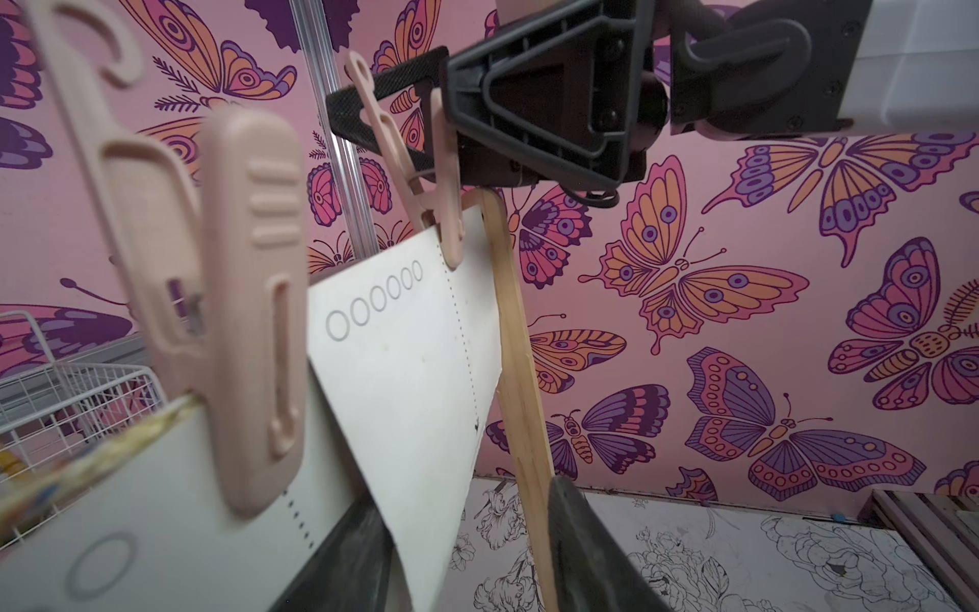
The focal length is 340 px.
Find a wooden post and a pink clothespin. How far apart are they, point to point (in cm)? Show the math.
Wooden post: pixel (518, 396), depth ~ 22.2 cm
Pink clothespin: pixel (440, 200), depth ~ 13.4 cm
Gap across the image ~ 10.3 cm
Depth gap = 22.2 - 13.4 = 8.8 cm
Distance = sqrt(gap across the image**2 + depth gap**2) = sqrt(10.3**2 + 8.8**2) = 13.5 cm
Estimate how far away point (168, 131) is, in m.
0.395
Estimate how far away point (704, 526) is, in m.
0.473
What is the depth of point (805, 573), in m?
0.400
